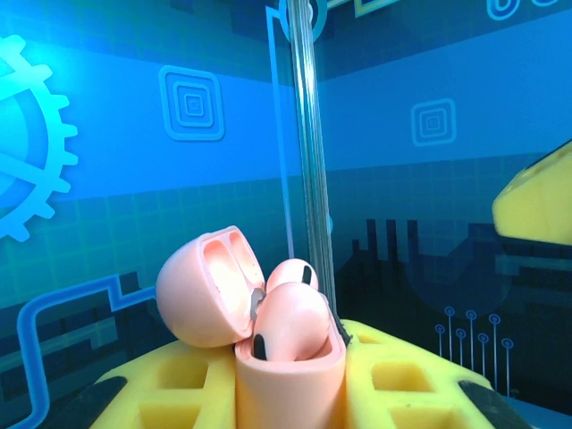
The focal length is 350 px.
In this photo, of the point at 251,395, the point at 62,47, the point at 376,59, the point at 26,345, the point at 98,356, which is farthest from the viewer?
the point at 376,59

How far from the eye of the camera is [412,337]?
2.278 ft

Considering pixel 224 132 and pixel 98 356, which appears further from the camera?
pixel 224 132

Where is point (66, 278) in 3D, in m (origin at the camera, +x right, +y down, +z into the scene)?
(-0.274, 0.081, 0.431)

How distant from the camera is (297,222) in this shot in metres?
0.759

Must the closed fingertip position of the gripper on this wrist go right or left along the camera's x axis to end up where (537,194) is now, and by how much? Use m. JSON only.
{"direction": "right", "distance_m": 0.102}

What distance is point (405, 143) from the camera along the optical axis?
2.114 ft

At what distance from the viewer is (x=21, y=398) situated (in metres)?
0.395

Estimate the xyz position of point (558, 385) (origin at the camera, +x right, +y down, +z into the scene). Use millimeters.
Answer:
(429, 270, 543)

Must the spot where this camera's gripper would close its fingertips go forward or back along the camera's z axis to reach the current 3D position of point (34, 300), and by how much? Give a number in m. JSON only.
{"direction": "forward", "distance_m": 0.313}

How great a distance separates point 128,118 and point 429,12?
51.8cm

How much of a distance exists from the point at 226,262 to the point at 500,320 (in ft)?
2.135

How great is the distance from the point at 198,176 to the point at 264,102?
219 millimetres

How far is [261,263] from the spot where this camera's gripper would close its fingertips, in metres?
0.595

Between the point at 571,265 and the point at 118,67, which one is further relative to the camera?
the point at 571,265

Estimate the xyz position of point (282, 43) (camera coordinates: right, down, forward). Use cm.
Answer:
(-0.6, -35.7, 72.3)

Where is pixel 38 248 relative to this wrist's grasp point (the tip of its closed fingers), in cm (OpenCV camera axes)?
(-29.6, 0.6, 31.7)

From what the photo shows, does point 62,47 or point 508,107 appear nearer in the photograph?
point 62,47

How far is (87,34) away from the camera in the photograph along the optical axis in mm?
449

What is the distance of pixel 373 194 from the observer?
70.3cm

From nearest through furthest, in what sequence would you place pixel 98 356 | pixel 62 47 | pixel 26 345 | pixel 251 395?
pixel 251 395 → pixel 26 345 → pixel 62 47 → pixel 98 356

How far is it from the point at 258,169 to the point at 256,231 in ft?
0.392

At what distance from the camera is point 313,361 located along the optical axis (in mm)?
69

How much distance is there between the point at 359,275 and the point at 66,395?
0.549 meters

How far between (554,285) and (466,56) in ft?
1.263

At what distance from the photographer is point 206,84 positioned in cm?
58.8

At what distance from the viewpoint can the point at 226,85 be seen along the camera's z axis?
2.028ft
